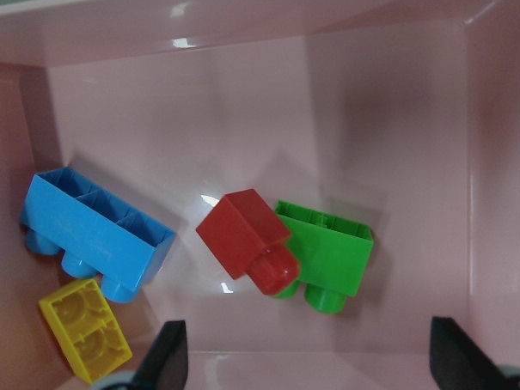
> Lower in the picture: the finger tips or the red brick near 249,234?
The finger tips
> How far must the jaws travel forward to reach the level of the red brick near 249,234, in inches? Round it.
2 in
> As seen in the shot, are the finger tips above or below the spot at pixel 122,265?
Below
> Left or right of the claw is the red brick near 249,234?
Left
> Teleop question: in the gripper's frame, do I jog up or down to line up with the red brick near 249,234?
Up
